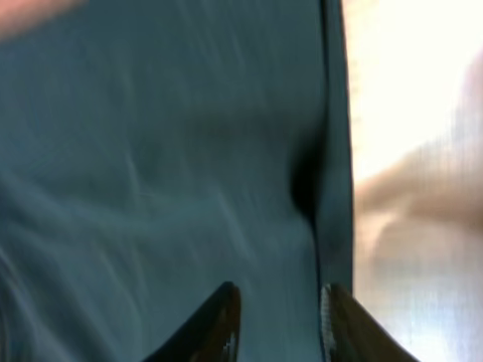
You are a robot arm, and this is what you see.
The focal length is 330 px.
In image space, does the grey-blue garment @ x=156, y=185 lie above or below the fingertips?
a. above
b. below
a. above
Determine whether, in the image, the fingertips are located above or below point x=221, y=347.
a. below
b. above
b. above
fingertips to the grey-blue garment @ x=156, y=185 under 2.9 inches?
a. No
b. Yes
a. No
